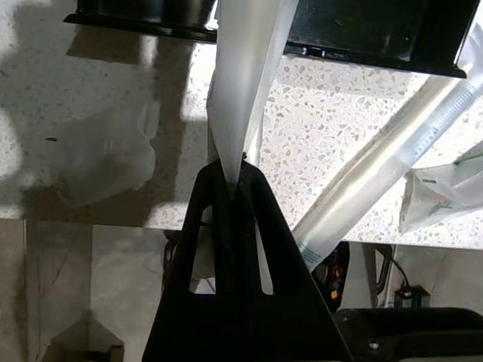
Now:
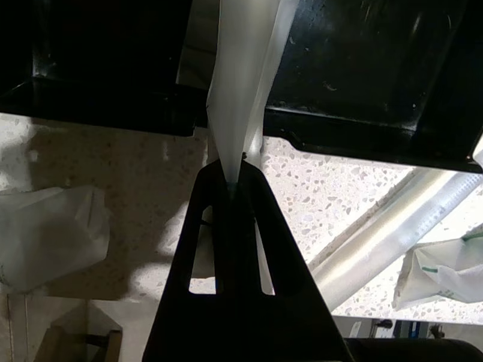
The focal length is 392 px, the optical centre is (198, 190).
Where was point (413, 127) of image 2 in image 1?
[407, 57]
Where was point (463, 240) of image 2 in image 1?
[455, 164]
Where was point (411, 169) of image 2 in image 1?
[408, 98]
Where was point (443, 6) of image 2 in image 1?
out of view
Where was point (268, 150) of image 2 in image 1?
[288, 79]
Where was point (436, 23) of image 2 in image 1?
out of view
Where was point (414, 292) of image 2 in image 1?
[417, 212]
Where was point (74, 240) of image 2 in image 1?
[129, 153]
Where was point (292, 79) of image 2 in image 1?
[308, 15]
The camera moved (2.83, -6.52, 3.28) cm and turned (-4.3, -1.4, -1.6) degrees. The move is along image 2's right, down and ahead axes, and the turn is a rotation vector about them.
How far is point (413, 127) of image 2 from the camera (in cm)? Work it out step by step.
Match in image 1: (407, 57)
Lens distortion: small
Corrected for the turn = (407, 57) rotated by (4.3, 1.4, 1.6) degrees = (430, 28)
Shift in y = 28 - 127 = -99 px
Pixels from centre = 28 - 190 = -162 px
Depth = (focal length * move down - pixels from centre * move ahead) / shift = (392 * (-6.52) - (-162) * 3.28) / (-99) = (-2555.84 - (-531.36)) / (-99) = -2024.48 / (-99) = 20.4 cm
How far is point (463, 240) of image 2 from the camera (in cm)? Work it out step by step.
Match in image 1: (455, 164)
Lens distortion: small
Corrected for the turn = (455, 164) rotated by (4.3, 1.4, 1.6) degrees = (472, 141)
Shift in y = 141 - 240 = -99 px
Pixels from centre = 141 - 190 = -49 px
Depth = (focal length * move down - pixels from centre * move ahead) / shift = (392 * (-6.52) - (-49) * 3.28) / (-99) = (-2555.84 - (-160.72)) / (-99) = -2395.12 / (-99) = 24.2 cm
